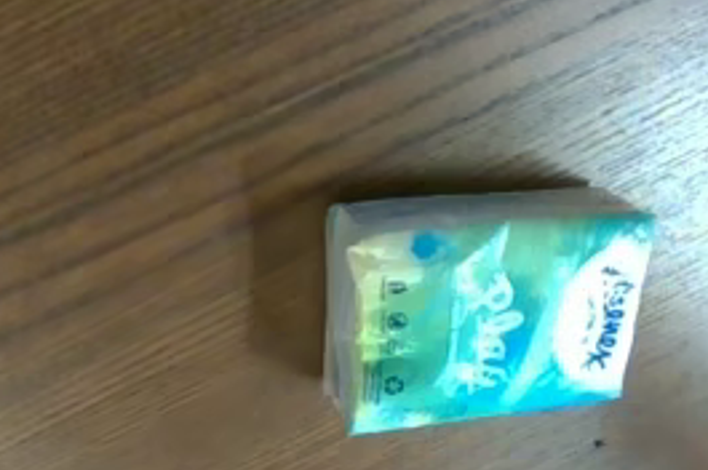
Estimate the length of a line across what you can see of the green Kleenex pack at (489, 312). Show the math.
True span ≈ 5.3 cm
Opposite edges: (484, 196), (495, 415)
Span in the image = √((495 − 484)² + (415 − 196)²) = 219 px
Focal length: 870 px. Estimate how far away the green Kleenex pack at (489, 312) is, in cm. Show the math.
Depth = focal length × true span ÷ span in the image = 870 × 5.3 ÷ 219 = 21.1 cm
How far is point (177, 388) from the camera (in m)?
0.23
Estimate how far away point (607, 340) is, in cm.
21.1
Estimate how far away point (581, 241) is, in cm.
19.9
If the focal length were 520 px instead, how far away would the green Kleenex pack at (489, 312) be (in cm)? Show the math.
Depth = focal length × true span ÷ span in the image = 520 × 5.3 ÷ 219 = 12.6 cm
